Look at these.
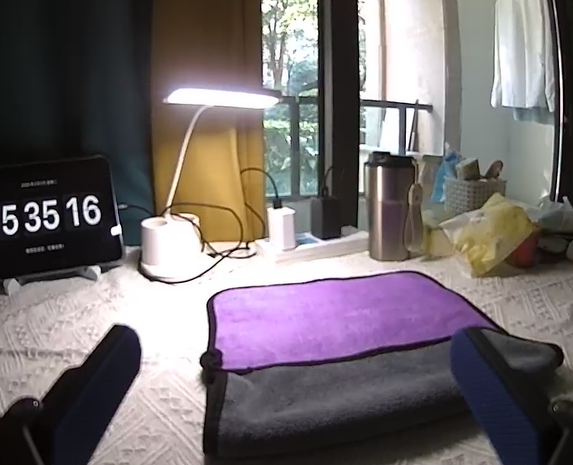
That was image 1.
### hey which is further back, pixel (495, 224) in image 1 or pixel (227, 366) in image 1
I'd go with pixel (495, 224) in image 1.

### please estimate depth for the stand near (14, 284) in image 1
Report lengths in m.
The depth is 0.419 meters.

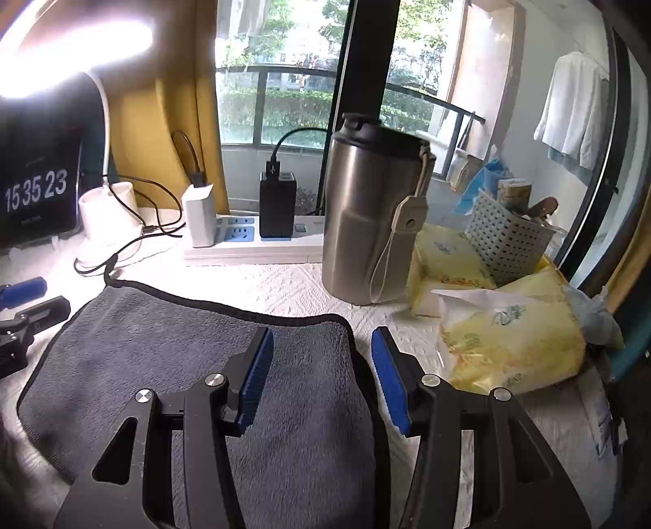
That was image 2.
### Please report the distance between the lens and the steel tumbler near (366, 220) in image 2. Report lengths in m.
It's roughly 0.188 meters from the lens.

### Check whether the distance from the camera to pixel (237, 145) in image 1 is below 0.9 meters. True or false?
True

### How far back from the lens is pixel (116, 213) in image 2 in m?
Its depth is about 0.242 meters.

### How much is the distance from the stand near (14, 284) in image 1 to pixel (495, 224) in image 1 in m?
Somewhere around 0.679 meters.

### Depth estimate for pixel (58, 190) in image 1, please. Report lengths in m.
Estimated at 0.493 meters.

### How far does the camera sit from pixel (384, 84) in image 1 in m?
Pixel (384, 84) in image 1 sits about 2.818 meters away.

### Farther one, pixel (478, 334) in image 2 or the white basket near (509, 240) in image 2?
The white basket near (509, 240) in image 2, by depth.

